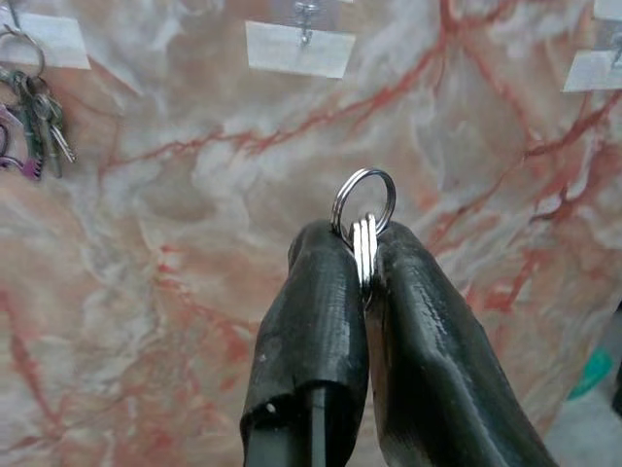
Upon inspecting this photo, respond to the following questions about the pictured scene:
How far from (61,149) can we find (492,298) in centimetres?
48.1

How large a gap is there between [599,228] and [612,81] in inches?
6.79

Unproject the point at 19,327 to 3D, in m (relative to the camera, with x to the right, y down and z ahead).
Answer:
(-0.287, 0.097, 0.384)

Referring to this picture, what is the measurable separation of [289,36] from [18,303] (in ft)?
1.155

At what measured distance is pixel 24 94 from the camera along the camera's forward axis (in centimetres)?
29.4

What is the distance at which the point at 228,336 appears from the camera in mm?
430

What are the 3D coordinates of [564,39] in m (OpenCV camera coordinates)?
(0.234, -0.174, 0.355)

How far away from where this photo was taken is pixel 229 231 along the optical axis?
37.7 centimetres

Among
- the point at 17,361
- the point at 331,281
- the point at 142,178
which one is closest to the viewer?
the point at 331,281

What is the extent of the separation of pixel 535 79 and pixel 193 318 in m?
0.415

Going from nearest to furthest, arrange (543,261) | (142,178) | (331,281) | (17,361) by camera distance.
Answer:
(331,281), (142,178), (17,361), (543,261)

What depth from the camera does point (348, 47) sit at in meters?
0.327

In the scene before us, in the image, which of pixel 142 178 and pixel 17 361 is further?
pixel 17 361

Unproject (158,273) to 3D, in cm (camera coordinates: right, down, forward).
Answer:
(-14.8, 4.4, 38.3)

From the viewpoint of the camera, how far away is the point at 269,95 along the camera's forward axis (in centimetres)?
33.3

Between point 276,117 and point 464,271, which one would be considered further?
point 464,271

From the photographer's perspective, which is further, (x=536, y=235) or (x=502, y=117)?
(x=536, y=235)

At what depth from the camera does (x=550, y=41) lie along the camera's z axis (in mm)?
354

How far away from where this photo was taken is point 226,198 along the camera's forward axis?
0.364 m

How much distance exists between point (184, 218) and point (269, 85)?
144 mm

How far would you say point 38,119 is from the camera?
0.301 meters

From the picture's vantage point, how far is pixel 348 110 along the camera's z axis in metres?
0.350

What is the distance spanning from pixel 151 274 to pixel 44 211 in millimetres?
106
